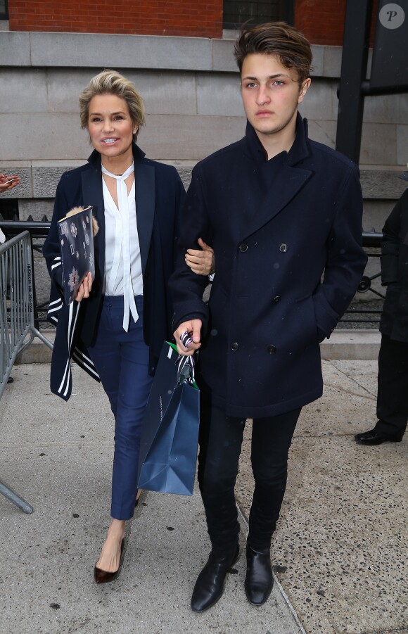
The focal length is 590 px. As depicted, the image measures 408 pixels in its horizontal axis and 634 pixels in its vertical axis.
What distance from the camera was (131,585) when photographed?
2629 mm

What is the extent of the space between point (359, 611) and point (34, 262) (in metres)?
6.56

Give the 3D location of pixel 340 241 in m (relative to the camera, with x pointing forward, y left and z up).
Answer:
(2.20, -0.51, 0.28)

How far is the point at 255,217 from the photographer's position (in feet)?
6.97

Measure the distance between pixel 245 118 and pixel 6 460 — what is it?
22.0 feet

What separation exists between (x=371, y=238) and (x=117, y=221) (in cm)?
365

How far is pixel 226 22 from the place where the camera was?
920 cm

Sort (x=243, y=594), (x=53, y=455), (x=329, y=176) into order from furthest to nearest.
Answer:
(x=53, y=455) > (x=243, y=594) > (x=329, y=176)

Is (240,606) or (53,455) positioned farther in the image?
(53,455)

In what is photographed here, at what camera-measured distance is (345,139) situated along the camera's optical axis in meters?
5.99

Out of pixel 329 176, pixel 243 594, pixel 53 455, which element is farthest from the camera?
pixel 53 455

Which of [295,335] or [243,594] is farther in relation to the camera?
[243,594]

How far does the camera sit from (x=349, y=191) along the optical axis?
2158 mm

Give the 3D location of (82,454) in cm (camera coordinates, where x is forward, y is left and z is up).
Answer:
(381, 78, -89)

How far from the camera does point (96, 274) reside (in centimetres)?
272

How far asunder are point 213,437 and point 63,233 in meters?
1.02

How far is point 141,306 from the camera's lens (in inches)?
111

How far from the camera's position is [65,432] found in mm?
4133

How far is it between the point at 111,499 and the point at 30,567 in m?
0.49

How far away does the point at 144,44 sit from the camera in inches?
331

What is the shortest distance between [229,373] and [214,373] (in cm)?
12

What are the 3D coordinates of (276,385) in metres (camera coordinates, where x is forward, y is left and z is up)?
(2.24, -0.28, -0.26)

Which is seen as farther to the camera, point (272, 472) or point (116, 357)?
point (116, 357)
